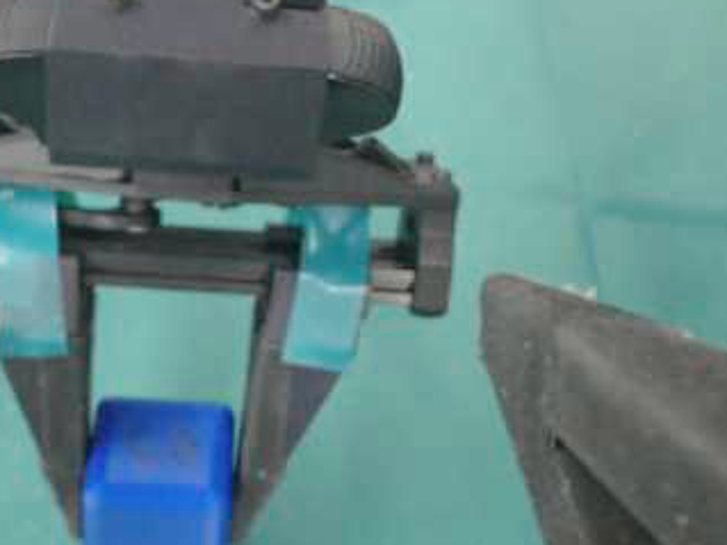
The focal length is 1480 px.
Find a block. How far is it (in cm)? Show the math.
Pixel: (158, 493)
Edges: (84, 490), (232, 498)
Apparent span = sqrt((232 - 84)^2 + (498 - 490)^2) = 148 px
True span: about 3.6 cm
Depth = focal length * true span / apparent span = 1480 * 3.6 / 148 = 36.0 cm
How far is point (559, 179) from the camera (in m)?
0.59
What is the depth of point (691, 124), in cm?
62.6
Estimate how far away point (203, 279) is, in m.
0.34
